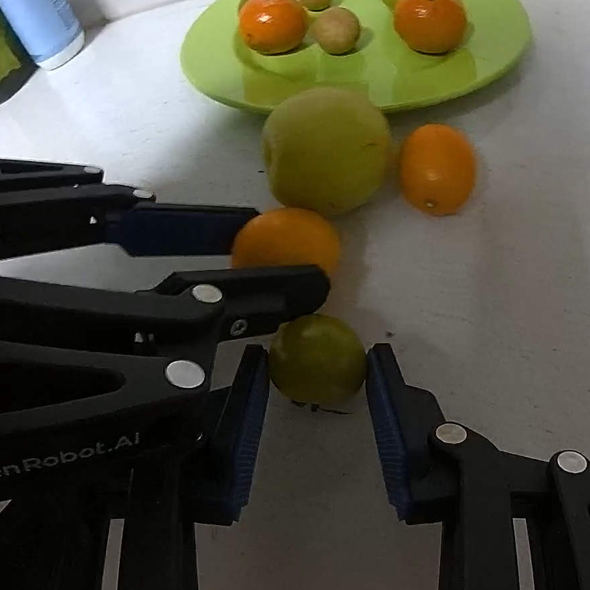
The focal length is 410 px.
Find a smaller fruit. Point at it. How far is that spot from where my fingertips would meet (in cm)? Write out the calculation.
Where the fingertips would meet: at (320, 358), depth ≈ 12.9 cm
Smaller fruit: at (319, 367), depth ≈ 11.0 cm
Forward = object depth − fingertip depth = 11.0 − 12.9 = -1.9 cm
Right of the fingertips ≈ 0.0 cm
Down from the fingertips ≈ -0.3 cm
Straight-line distance = √(forward² + right² + down²) = √((-1.9)² + 0.0² + (-0.3)²) = 1.9 cm
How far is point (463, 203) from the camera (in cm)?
14.6
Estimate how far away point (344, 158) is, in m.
0.135
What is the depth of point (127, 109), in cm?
24.3
